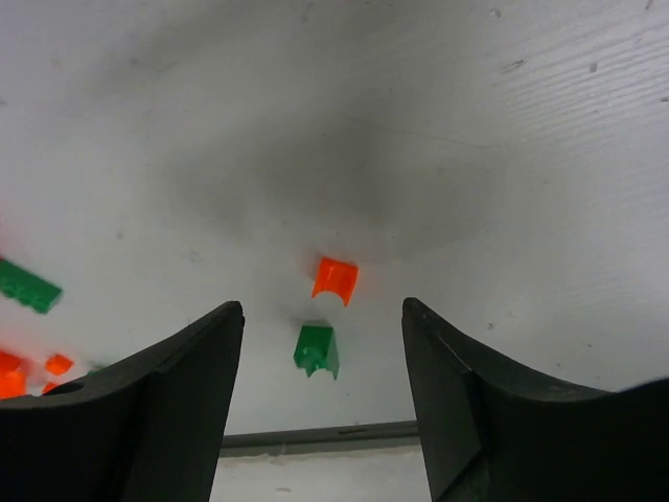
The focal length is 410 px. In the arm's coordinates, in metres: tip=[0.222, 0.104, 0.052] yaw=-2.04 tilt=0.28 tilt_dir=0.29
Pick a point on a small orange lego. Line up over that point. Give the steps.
Small orange lego: pixel (338, 276)
Where the gripper would land: (336, 259)
Error right in the image ~ 0.001 m
Error up in the image ~ -0.006 m
Image right, in the arm's axes = (cos(yaw), sin(yaw)) = (cos(-2.04), sin(-2.04)) = (-0.452, -0.892)
Image up, in the arm's axes = (-sin(yaw), cos(yaw)) = (0.892, -0.452)
Move = error right * image right + error up * image up = 0.001 * (-0.452, -0.892) + (-0.006) * (0.892, -0.452) = (-0.006, 0.002) m
Goal = tip + move = (0.222, 0.104) + (-0.006, 0.002) = (0.216, 0.106) m
Distance to move = sqrt((-0.006)**2 + 0.002**2) = 0.006 m
Lined up to begin with (within 0.02 m)? 0.006 < 0.02, so yes
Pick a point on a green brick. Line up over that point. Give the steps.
Green brick: pixel (22, 287)
Where the gripper would land: (336, 259)
Error right in the image ~ -0.163 m
Error up in the image ~ -0.034 m
Image right, in the arm's axes = (cos(yaw), sin(yaw)) = (cos(-2.04), sin(-2.04)) = (-0.452, -0.892)
Image up, in the arm's axes = (-sin(yaw), cos(yaw)) = (0.892, -0.452)
Move = error right * image right + error up * image up = -0.163 * (-0.452, -0.892) + (-0.034) * (0.892, -0.452) = (0.043, 0.161) m
Goal = tip + move = (0.222, 0.104) + (0.043, 0.161) = (0.265, 0.265) m
Distance to move = sqrt(0.043**2 + 0.161**2) = 0.167 m
Lined up to begin with (within 0.02 m)? 0.167 >= 0.02, so no
